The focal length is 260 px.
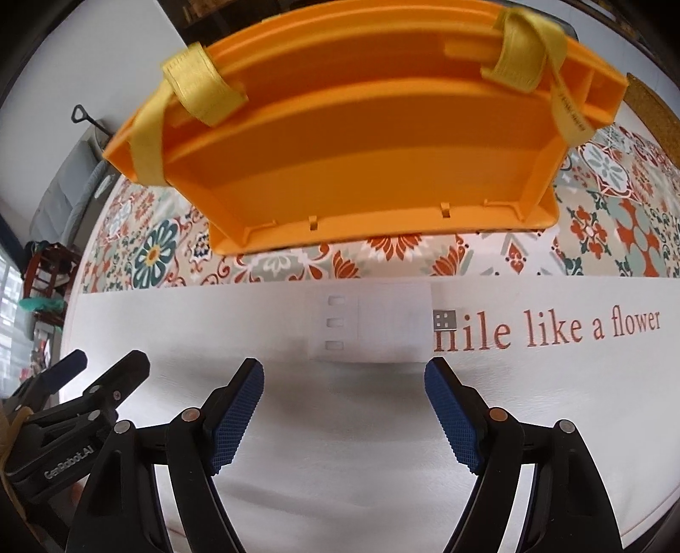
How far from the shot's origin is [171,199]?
0.29 m

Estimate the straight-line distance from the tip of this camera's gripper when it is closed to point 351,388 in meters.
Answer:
0.04

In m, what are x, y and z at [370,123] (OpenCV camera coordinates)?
(0.013, -0.081, 0.106)

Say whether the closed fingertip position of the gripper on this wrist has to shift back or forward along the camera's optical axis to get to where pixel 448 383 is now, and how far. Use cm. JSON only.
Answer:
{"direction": "back", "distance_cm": 4.0}

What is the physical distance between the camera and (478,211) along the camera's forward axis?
0.16 meters

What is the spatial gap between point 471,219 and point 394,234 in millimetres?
58

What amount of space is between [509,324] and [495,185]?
0.09 meters

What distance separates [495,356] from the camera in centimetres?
14.4

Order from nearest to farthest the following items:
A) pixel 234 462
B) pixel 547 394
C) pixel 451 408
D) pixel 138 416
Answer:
pixel 451 408 → pixel 547 394 → pixel 234 462 → pixel 138 416

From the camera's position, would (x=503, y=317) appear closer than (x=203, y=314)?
Yes

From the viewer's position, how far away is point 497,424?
6.5 centimetres

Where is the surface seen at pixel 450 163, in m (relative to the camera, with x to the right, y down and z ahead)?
(0.061, -0.075, 0.129)

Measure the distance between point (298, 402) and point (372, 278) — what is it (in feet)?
0.32

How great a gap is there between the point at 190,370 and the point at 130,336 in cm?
11.8

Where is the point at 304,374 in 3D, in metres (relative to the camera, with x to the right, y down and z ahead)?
(-0.026, 0.055, 0.168)

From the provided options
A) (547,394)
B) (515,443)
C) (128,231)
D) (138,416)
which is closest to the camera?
(515,443)

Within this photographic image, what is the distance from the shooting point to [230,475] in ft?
0.50

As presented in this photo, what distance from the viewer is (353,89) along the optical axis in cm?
8.2

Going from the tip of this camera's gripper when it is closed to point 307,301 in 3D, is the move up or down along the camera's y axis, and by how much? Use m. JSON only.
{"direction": "up", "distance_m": 0.030}

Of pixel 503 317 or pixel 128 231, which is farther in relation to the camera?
pixel 128 231

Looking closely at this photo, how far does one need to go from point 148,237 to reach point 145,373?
241 millimetres

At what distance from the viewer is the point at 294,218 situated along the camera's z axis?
186mm

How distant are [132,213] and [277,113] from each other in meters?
0.40

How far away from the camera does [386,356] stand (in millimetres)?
146

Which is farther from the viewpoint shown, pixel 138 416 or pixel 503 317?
pixel 138 416

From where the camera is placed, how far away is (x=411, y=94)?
7.9 centimetres

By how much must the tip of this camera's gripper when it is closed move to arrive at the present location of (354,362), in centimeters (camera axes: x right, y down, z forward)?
(0.5, 0.8, 3.5)
